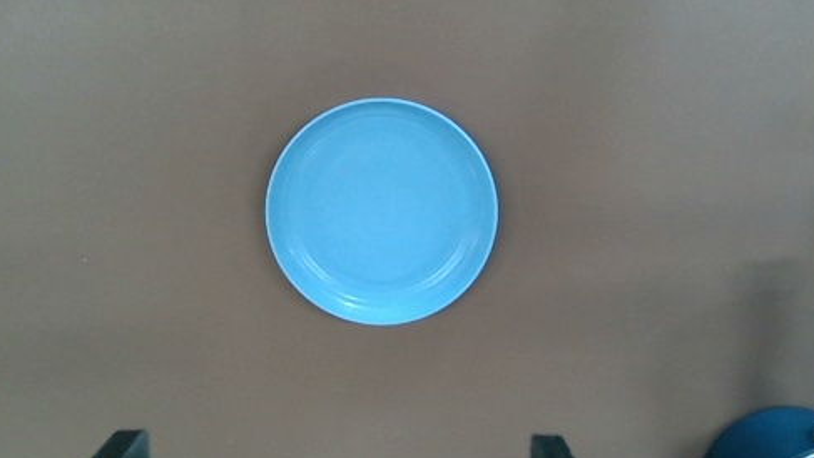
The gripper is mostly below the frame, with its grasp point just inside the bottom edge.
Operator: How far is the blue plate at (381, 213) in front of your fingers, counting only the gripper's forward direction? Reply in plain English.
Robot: The approach-axis offset between the TCP and the blue plate at (381, 213) is 0.419 metres.
